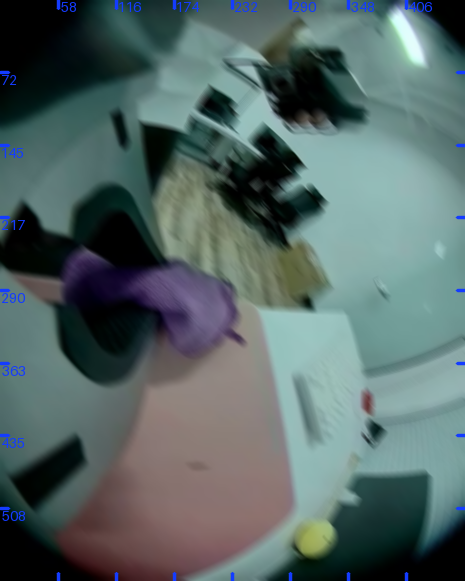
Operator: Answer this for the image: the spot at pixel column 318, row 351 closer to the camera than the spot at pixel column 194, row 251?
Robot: Yes
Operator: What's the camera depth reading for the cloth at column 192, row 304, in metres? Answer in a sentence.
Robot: It's 0.10 m away.
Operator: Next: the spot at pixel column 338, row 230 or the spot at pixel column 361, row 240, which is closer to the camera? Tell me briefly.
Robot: The spot at pixel column 361, row 240, I think.
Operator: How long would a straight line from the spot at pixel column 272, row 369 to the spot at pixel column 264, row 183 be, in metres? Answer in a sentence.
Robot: My estimate is 1.98 m.
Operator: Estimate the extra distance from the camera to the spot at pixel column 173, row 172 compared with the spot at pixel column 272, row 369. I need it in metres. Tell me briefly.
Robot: 1.29 m, approximately.
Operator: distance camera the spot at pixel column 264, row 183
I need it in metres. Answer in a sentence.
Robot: That's 1.50 m.
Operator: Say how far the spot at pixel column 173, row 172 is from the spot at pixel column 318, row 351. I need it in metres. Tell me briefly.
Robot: Around 2.29 m, point to point.
